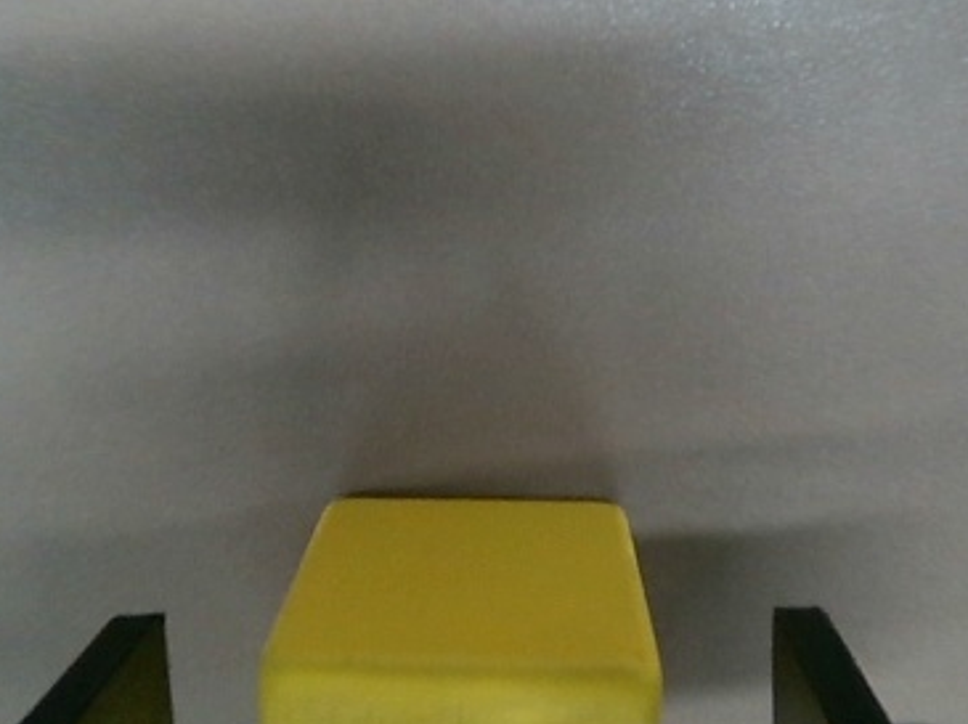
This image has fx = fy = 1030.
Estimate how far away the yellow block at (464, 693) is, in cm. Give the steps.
Real size ~ 4.9 cm
Opposite edges: (261, 693), (659, 693)
Size in pixels = 659 - 261 = 398 px
Depth = focal length * real size / size in pixels = 1030 * 4.9 / 398 = 12.7 cm
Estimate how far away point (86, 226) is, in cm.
15.7
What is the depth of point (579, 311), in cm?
16.0
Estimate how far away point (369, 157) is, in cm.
15.6
